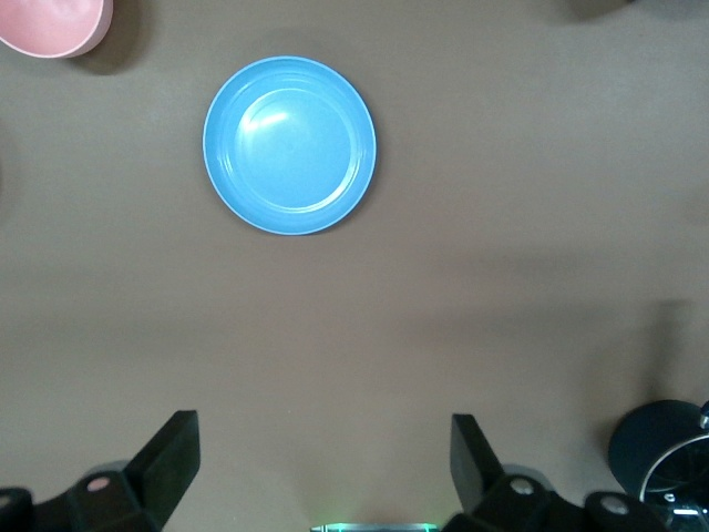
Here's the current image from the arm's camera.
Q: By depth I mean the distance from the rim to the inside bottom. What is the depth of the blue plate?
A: Roughly 0.5 inches
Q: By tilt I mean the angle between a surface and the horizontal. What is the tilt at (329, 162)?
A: Roughly 3°
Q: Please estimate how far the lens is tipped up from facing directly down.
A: Roughly 13°
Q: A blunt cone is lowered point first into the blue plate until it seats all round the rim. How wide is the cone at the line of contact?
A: Roughly 7.2 inches
